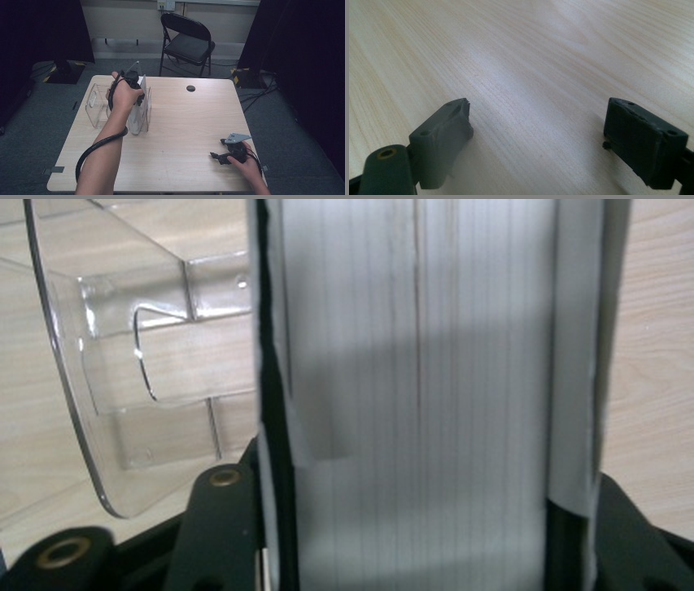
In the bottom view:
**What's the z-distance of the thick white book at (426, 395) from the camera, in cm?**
Approx. 6.2 centimetres.

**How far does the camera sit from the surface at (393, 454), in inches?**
Approx. 2.5 inches.

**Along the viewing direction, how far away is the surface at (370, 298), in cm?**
Approx. 6.0 centimetres.

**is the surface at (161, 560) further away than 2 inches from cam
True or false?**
True.

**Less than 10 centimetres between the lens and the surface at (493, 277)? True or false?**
True.

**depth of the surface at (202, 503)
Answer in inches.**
Approx. 2.6 inches.

